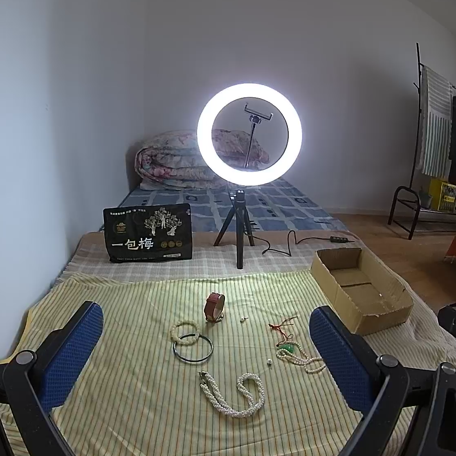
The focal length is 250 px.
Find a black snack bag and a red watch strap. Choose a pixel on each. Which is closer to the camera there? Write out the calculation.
Black snack bag: pixel (148, 232), depth ≈ 65.8 cm
Red watch strap: pixel (214, 307), depth ≈ 45.4 cm
Compare the depths: 45.4 < 65.8
Closer to the camera: red watch strap
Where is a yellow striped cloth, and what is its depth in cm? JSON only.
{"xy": [128, 425], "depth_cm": 26.7}
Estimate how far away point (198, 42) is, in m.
1.43
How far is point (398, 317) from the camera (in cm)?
38.6
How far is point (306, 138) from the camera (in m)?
1.76
